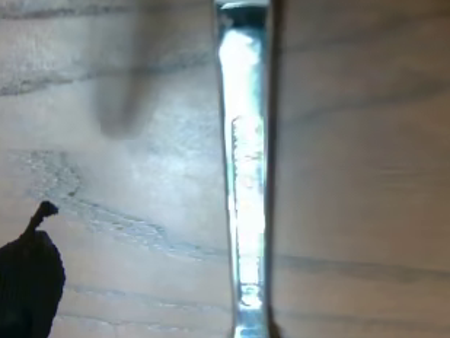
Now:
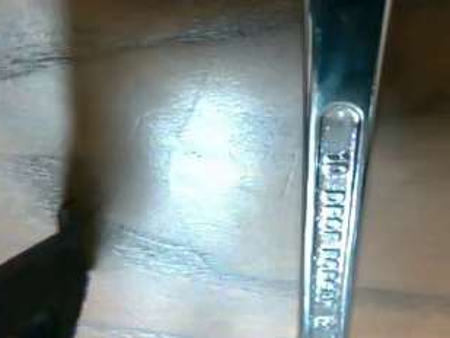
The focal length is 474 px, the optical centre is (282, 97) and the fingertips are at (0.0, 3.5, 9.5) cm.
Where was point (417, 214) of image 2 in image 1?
[315, 198]
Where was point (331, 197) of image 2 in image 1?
[245, 183]
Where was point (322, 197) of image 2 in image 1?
[239, 184]
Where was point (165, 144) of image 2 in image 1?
[130, 143]
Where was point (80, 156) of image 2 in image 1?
[67, 151]
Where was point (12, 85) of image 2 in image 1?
[21, 99]
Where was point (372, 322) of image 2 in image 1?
[292, 284]
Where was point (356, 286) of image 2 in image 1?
[276, 254]
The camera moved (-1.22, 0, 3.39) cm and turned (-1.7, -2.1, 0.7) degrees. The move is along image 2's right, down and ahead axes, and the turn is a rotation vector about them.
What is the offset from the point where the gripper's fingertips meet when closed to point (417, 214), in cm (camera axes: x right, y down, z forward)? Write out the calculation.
Match in image 1: (315, 198)
Lens distortion: small
Without the rotation = (315, 198) rotated by (1.7, 2.1, -0.7) degrees = (333, 183)
Disparity in x = 333 - 417 = -84 px
Pixels from centre = 333 - 282 = 51 px
Depth = (focal length * move right - pixels from centre * move ahead) / disparity = (474 * (-1.22) - 51 * 3.39) / (-84) = (-578.28 - 172.89) / (-84) = -751.17 / (-84) = 8.9 cm
Right of the camera = (x - centre x) * depth / focal length = (417 - 282) * 8.9 / 474 = 2.5 cm
Down from the camera = (y - centre y) * depth / focal length = (214 - 97) * 8.9 / 474 = 2.2 cm
Offset = (right, down, depth) - fingertips = (2.5, 2.2, 8.9) - (0.0, 3.5, 9.5) = (2.5, -1.3, -0.6) cm
Between the fingers? maybe
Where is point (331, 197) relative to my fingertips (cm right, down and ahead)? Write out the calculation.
Match in image 1: (245, 183)
Lens distortion: small
Without the rotation = (245, 183) rotated by (1.7, 2.1, -0.7) degrees = (264, 169)
Disparity in x = 264 - 331 = -67 px
Pixels from centre = 264 - 282 = -18 px
Depth = (focal length * move right - pixels from centre * move ahead) / disparity = (474 * (-1.22) - (-18) * 3.39) / (-67) = (-578.28 - (-61.02)) / (-67) = -517.26 / (-67) = 7.7 cm
Right of the camera = (x - centre x) * depth / focal length = (331 - 282) * 7.7 / 474 = 0.8 cm
Down from the camera = (y - centre y) * depth / focal length = (197 - 97) * 7.7 / 474 = 1.6 cm
Offset = (right, down, depth) - fingertips = (0.8, 1.6, 7.7) - (0.0, 3.5, 9.5) = (0.8, -1.9, -1.8) cm
Between the fingers? no
